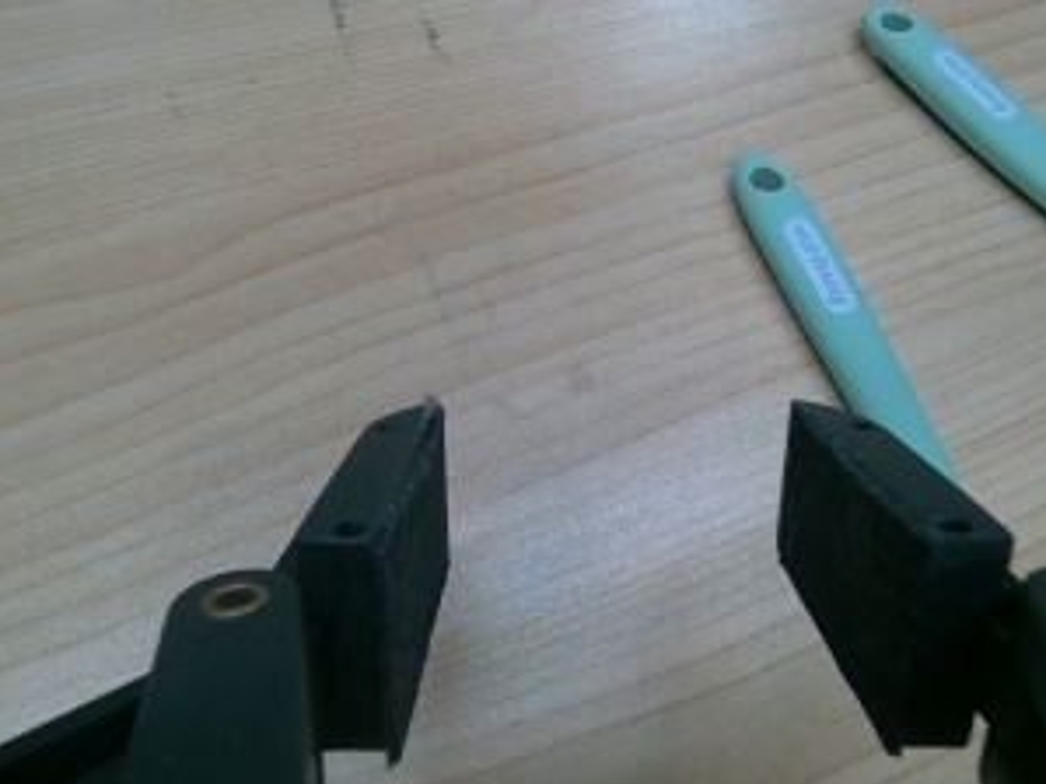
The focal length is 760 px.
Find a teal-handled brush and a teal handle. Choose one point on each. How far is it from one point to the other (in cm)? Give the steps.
Teal-handled brush: at (995, 124), depth ~ 17.3 cm
Teal handle: at (799, 250), depth ~ 15.6 cm
Offset in the image plane ~ 6.1 cm
Depth offset = 17.3 - 15.6 = 1.7 cm
Distance = sqrt(offset in the image plane**2 + depth offset**2) = sqrt(6.1**2 + 1.7**2) = 6.3 cm
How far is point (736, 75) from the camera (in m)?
0.186
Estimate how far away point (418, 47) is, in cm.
18.4
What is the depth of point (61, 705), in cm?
12.0
